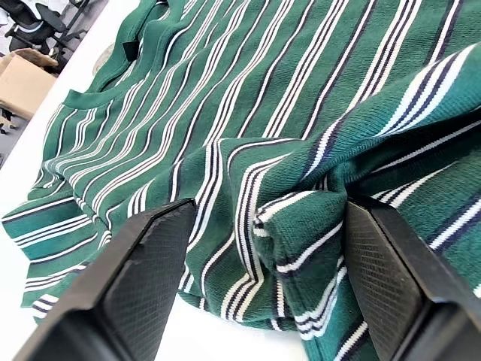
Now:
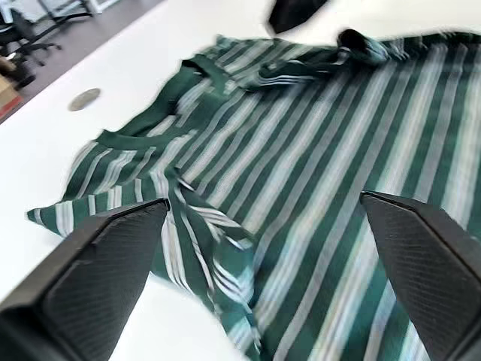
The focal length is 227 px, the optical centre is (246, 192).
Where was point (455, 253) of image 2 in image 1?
on the gripper
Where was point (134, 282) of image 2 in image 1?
on the gripper
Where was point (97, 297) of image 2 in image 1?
on the gripper
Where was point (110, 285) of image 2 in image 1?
on the gripper
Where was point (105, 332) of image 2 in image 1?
on the gripper
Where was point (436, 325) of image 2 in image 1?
on the gripper
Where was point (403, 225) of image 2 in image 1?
on the gripper
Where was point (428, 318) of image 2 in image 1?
on the gripper
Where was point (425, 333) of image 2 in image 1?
on the gripper
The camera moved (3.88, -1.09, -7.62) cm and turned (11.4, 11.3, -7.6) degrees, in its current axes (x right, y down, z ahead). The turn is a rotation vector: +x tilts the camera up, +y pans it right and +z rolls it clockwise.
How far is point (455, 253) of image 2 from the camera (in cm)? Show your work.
Match in image 1: it moves with the camera, so can't triangulate
Depth ≈ 5.5 cm
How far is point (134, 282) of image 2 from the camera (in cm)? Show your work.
Match in image 1: it moves with the camera, so can't triangulate
Depth ≈ 7.7 cm
